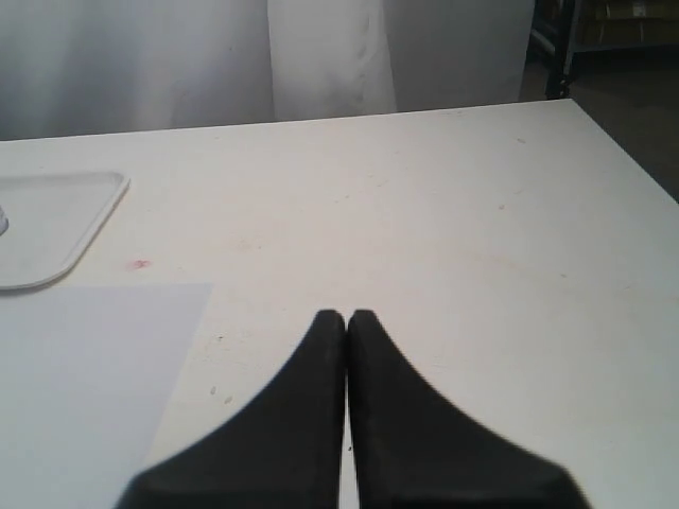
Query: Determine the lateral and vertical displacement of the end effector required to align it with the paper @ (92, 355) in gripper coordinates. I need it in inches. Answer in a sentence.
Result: Move 6.5 inches to the left and 5.1 inches down.
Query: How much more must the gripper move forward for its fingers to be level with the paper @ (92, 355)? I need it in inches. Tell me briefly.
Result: Something like 8.2 inches.
